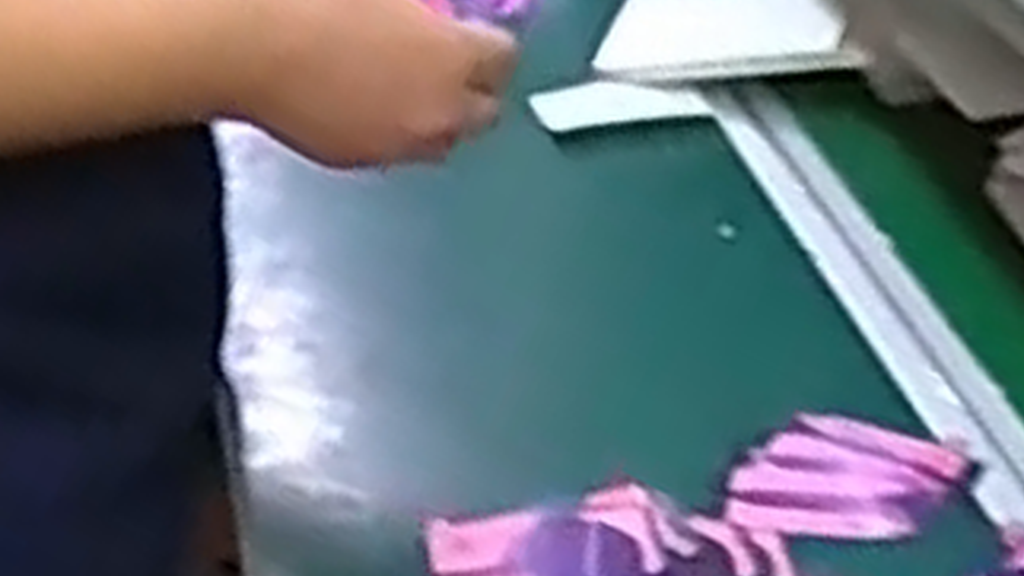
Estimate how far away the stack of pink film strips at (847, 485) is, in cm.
86.6
